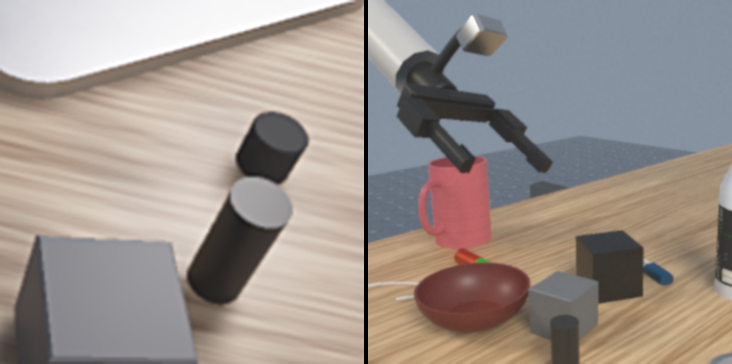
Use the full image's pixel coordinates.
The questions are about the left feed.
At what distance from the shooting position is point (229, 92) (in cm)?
43.5

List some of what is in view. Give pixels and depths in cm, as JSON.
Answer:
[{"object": "block", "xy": [100, 331], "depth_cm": 26.2}, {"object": "cylinder", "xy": [238, 240], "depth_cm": 31.7}]

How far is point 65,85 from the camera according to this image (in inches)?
15.45

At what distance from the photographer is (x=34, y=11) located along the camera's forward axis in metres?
0.43

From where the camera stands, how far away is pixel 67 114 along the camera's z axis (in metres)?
0.39

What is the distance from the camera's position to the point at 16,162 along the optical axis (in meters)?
0.36
